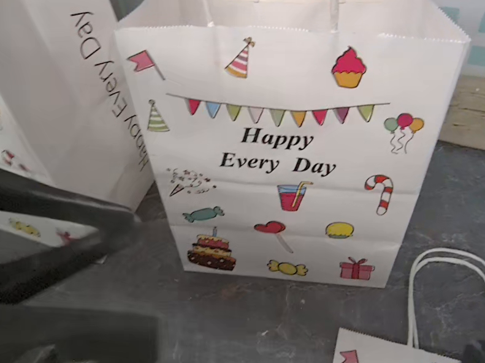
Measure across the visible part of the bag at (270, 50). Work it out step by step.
Physical span ≈ 20.9 cm
Opposite edges: (136, 9), (447, 104)
Span in pixels = sqrt((447 - 136)^2 + (104 - 9)^2) = 325 px
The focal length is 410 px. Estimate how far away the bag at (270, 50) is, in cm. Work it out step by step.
Depth = focal length * physical span / span in pixels = 410 * 20.9 / 325 = 26.4 cm
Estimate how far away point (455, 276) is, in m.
0.42
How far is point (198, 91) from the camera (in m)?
0.28
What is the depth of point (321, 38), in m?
0.24
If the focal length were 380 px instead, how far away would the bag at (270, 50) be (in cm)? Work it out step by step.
Depth = focal length * physical span / span in pixels = 380 * 20.9 / 325 = 24.4 cm
